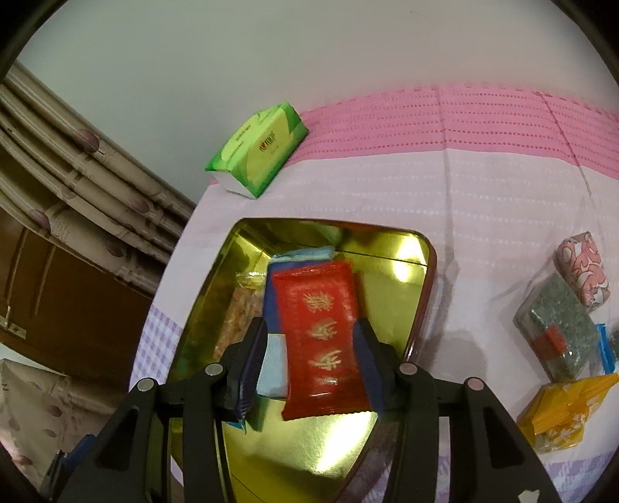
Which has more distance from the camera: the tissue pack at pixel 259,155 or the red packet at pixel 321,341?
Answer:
Probably the tissue pack.
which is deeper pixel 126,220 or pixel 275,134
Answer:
Pixel 126,220 is farther.
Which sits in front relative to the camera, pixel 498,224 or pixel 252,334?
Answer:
Pixel 252,334 is nearer the lens.
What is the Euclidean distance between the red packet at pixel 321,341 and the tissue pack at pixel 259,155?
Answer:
Straight line: 0.240m.
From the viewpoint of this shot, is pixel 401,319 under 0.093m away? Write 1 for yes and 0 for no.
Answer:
0
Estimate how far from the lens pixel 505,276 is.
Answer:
About 0.120m from the camera.
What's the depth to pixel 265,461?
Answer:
Roughly 0.145m.
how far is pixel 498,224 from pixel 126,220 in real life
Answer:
They're about 0.999m apart.
